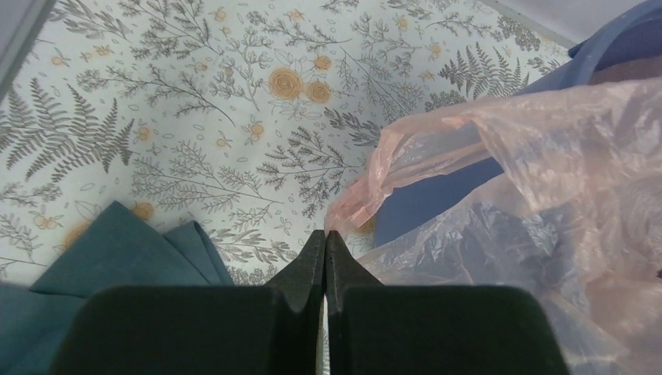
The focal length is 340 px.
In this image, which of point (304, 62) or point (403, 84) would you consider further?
point (403, 84)

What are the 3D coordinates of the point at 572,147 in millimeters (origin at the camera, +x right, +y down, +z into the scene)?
(122, -22, 169)

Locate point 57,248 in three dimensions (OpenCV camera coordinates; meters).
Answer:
(-0.261, 0.054, 0.314)

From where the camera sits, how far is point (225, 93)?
375 millimetres

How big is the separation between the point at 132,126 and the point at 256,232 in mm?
168

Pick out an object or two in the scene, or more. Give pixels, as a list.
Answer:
- bag (546,195)

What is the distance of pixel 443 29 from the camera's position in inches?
18.38

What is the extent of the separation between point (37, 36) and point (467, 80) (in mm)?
502

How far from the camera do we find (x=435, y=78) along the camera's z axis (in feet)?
1.49

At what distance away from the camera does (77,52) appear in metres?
0.34

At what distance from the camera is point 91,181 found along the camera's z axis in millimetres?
329

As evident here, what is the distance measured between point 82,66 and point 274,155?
0.21m

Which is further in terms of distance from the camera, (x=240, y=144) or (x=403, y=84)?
(x=403, y=84)

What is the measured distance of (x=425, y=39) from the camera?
0.46 metres

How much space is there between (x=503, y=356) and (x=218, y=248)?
35.3 cm

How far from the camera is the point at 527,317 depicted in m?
0.03

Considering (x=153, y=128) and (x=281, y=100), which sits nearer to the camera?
(x=153, y=128)

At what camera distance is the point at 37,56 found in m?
0.33
